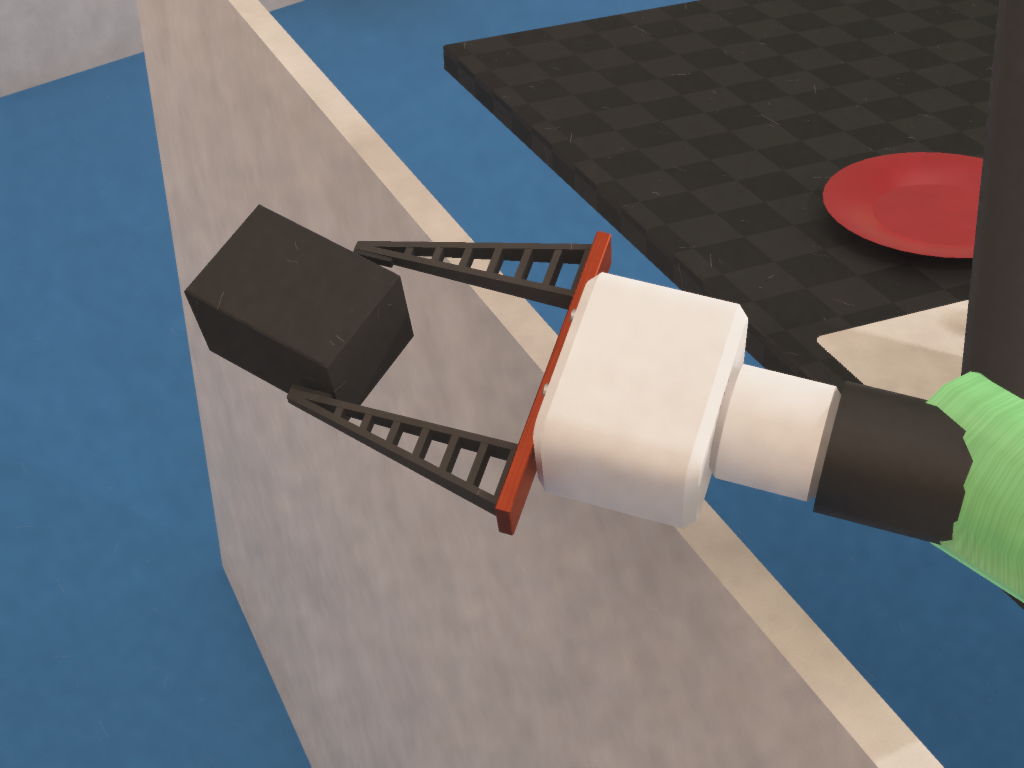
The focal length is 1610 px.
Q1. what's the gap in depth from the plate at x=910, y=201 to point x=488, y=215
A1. 136 cm

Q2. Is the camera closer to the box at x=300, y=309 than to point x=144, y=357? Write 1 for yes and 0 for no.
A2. 1

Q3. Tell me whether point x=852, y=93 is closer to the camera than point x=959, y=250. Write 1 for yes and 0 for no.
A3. 0

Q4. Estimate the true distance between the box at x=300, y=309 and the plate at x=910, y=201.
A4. 88 cm

